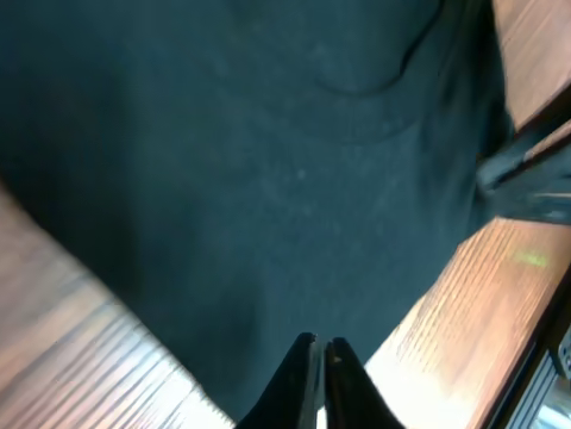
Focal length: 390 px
Measured from the fingertips, the black fabric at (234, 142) is 0.10 meters away.
